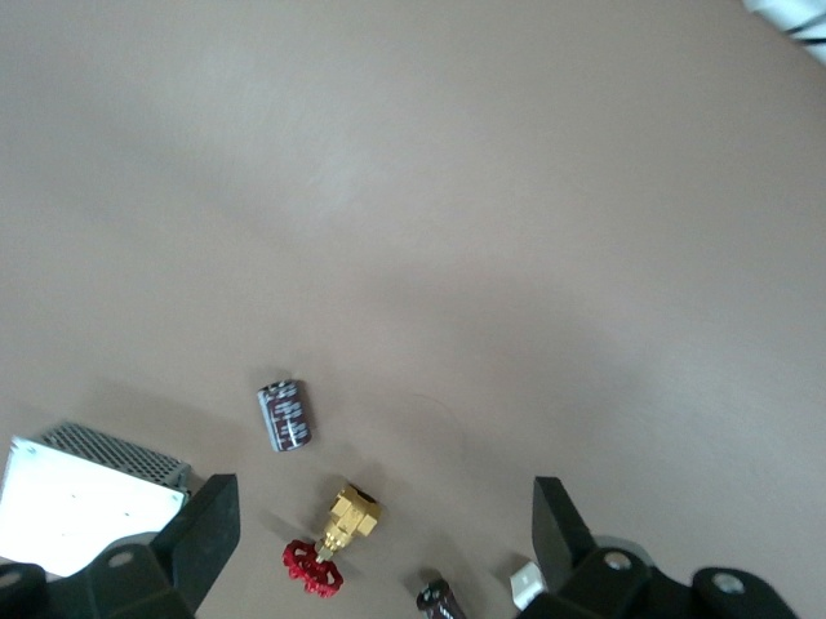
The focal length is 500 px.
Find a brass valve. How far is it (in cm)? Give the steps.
Position in the image: (338, 534)
Endpoints: (328, 520), (368, 535)
Apparent size = sqrt((368 - 328)**2 + (535 - 520)**2) = 43 px
Actual size ~ 3.4 cm
Depth = focal length * actual size / apparent size = 500 * 3.4 / 43 = 39.5 cm
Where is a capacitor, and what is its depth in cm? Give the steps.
Position in the image: (287, 415)
Endpoints: (276, 382), (293, 449)
Apparent size = sqrt((293 - 276)**2 + (449 - 382)**2) = 69 px
Actual size ~ 5.1 cm
Depth = focal length * actual size / apparent size = 500 * 5.1 / 69 = 37.0 cm
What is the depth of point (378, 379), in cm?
37.9
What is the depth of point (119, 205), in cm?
36.5
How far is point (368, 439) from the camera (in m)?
0.386
